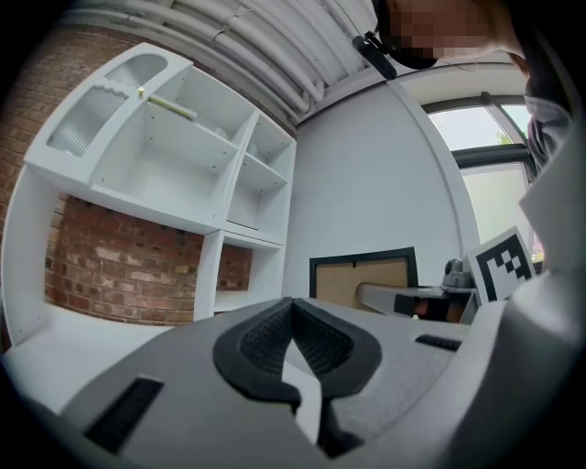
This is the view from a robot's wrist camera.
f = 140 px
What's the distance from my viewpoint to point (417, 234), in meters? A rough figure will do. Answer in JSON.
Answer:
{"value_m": 0.51}
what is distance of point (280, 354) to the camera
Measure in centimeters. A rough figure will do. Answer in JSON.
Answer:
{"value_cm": 8}
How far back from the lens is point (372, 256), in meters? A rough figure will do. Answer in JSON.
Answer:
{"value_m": 0.17}
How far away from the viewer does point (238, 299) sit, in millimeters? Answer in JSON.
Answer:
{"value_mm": 527}
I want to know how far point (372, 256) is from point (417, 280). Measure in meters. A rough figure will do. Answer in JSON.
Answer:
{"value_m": 0.06}
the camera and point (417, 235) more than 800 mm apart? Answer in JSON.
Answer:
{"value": false}
